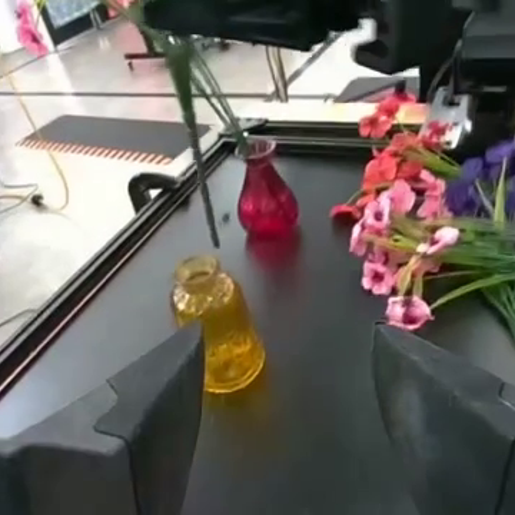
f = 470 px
<question>Any red vase in view? Return a boolean.</question>
<answer>True</answer>
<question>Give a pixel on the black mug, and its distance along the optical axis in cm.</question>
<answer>I'd need a view that shows the black mug, and this one doesn't.</answer>
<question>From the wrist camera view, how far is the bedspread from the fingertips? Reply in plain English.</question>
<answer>The camera can't see the bedspread from here.</answer>
